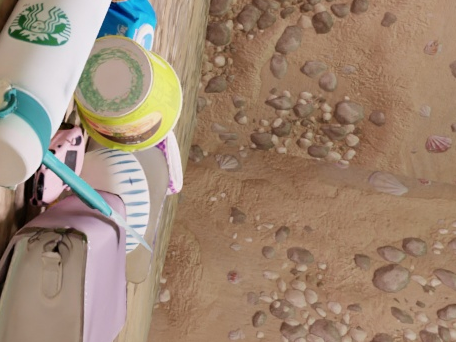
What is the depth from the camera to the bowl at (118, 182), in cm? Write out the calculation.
Edges: (90, 151), (152, 250)
True size across the view ≈ 12.4 cm
Size in the image = √((152 − 90)² + (250 − 151)²) = 117 px
Focal length ≈ 920 px
Depth = focal length × true size ÷ size in the image = 920 × 12.4 ÷ 117 = 97.5 cm
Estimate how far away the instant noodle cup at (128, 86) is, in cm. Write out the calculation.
Edges: (127, 37), (127, 151)
True size across the view ≈ 11.2 cm
Size in the image = 151 − 37 = 114 px
Depth = focal length × true size ÷ size in the image = 920 × 11.2 ÷ 114 = 90.4 cm
